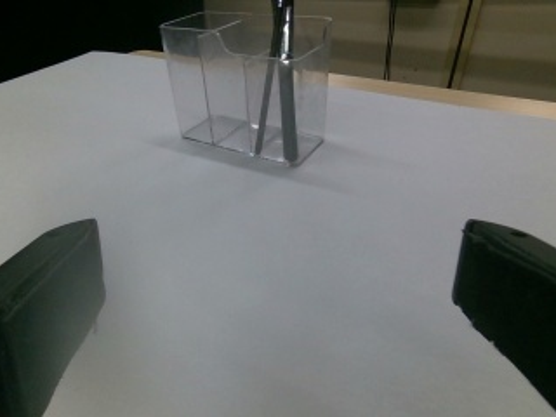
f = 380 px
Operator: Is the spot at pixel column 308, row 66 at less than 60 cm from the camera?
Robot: yes
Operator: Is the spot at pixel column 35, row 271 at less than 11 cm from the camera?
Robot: yes
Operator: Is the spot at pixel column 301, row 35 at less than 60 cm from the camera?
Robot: yes
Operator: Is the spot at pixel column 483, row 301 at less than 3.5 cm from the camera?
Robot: no
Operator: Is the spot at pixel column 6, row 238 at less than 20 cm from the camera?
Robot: no
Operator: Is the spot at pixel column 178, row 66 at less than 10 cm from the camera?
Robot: no
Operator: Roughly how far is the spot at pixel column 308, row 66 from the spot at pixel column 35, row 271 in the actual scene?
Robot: approximately 24.0 cm
